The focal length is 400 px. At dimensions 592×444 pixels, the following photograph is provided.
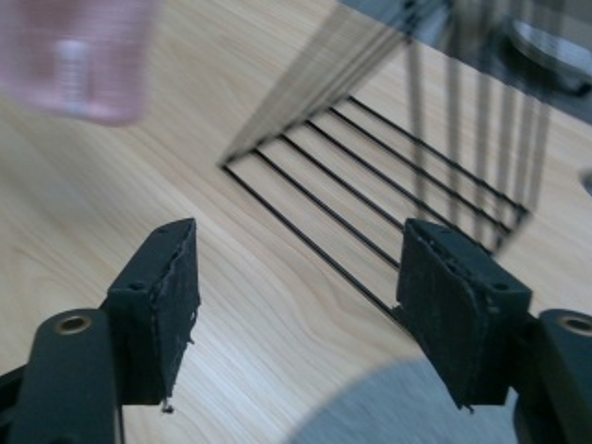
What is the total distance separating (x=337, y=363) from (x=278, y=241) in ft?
0.29

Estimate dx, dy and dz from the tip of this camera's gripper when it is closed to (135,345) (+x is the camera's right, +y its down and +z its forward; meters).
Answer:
(-0.028, 0.013, -0.044)

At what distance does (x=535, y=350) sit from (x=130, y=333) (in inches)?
2.67

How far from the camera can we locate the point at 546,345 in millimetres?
65

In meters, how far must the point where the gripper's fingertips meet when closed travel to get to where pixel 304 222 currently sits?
0.18

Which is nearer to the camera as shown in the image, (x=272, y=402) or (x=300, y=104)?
(x=272, y=402)

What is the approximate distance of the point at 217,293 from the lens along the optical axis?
24.8cm

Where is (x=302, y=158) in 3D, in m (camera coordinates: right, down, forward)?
(0.005, -0.053, 0.333)

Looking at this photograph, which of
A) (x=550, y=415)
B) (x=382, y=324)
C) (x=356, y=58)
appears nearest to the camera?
(x=550, y=415)

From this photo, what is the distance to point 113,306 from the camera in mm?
67

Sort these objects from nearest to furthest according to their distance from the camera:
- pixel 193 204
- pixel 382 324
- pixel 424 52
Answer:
pixel 382 324, pixel 193 204, pixel 424 52

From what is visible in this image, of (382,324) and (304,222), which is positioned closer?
(382,324)

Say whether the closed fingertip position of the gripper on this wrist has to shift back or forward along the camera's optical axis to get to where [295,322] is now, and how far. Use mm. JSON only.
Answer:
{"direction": "forward", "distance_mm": 132}

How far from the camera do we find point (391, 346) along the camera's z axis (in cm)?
24.5

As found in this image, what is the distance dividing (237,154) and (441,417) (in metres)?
0.23

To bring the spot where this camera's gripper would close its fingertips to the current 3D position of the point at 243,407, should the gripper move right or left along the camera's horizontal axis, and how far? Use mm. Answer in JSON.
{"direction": "left", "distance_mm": 28}

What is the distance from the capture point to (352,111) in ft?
1.25

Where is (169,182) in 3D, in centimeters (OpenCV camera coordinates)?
(-9.6, -3.0, 29.6)

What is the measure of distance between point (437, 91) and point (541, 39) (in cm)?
152.5

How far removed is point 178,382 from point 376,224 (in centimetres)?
17.3

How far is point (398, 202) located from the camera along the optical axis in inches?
12.55

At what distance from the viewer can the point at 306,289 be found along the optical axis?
25.9 cm

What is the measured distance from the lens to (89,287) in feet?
0.78

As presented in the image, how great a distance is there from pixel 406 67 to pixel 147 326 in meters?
0.45

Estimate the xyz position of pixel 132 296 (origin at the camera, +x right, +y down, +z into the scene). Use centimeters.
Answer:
(-2.8, 1.3, 6.7)

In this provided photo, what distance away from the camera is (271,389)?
0.22 meters

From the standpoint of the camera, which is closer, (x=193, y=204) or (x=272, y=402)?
(x=272, y=402)
